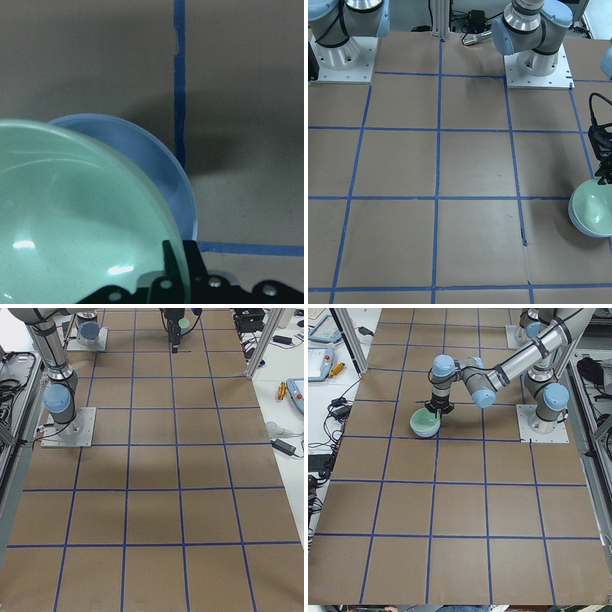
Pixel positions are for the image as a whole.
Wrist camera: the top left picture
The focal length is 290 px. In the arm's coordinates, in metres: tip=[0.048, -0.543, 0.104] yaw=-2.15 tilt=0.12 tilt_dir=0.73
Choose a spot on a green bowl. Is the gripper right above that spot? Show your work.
Green bowl: at (48, 216)
Where the gripper would land: (185, 216)
Error right in the picture ≈ -0.080 m
Error up in the picture ≈ 0.020 m
Picture right, in the arm's axes = (cos(yaw), sin(yaw)) = (cos(-2.15), sin(-2.15)) = (-0.547, -0.837)
Picture up, in the arm's axes = (-sin(yaw), cos(yaw)) = (0.837, -0.547)
Move = error right × picture right + error up × picture up = -0.080 × (-0.547, -0.837) + 0.020 × (0.837, -0.547) = (0.061, 0.056) m
Goal = tip + move = (0.048, -0.543) + (0.061, 0.056) = (0.109, -0.487) m
Length of the move = √(0.061² + 0.056²) = 0.083 m
Lined up (within 0.02 m)? 0.083 ≥ 0.02, so no
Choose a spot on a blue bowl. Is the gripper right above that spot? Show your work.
Blue bowl: at (143, 158)
Where the gripper would land: (185, 216)
Error right in the picture ≈ -0.037 m
Error up in the picture ≈ 0.045 m
Picture right, in the arm's axes = (cos(yaw), sin(yaw)) = (cos(-2.15), sin(-2.15)) = (-0.547, -0.837)
Picture up, in the arm's axes = (-sin(yaw), cos(yaw)) = (0.837, -0.547)
Move = error right × picture right + error up × picture up = -0.037 × (-0.547, -0.837) + 0.045 × (0.837, -0.547) = (0.058, 0.006) m
Goal = tip + move = (0.048, -0.543) + (0.058, 0.006) = (0.106, -0.537) m
Length of the move = √(0.058² + 0.006²) = 0.058 m
Lined up (within 0.02 m)? 0.058 ≥ 0.02, so no
